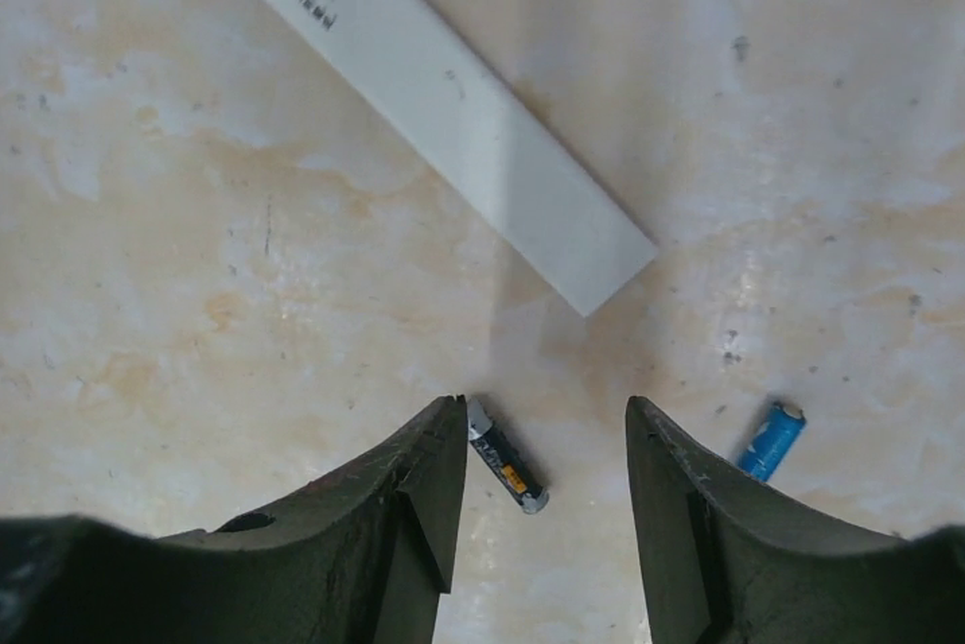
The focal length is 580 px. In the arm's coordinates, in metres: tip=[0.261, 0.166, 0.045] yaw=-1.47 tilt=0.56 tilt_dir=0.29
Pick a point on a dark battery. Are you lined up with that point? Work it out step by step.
Dark battery: at (506, 472)
Going straight down, the gripper lands at: (555, 362)
Gap right in the image ≈ -0.015 m
Gap up in the image ≈ -0.035 m
Image right, in the arm's axes = (cos(yaw), sin(yaw)) = (cos(-1.47), sin(-1.47)) = (0.101, -0.995)
Image up, in the arm's axes = (-sin(yaw), cos(yaw)) = (0.995, 0.101)
Move = gap right * image right + gap up * image up = -0.015 * (0.101, -0.995) + (-0.035) * (0.995, 0.101) = (-0.036, 0.011) m
Goal = tip + move = (0.261, 0.166) + (-0.036, 0.011) = (0.225, 0.177) m
Length of the move = sqrt((-0.036)^2 + 0.011^2) = 0.038 m
Lined up (within 0.02 m)? 0.038 >= 0.02, so no
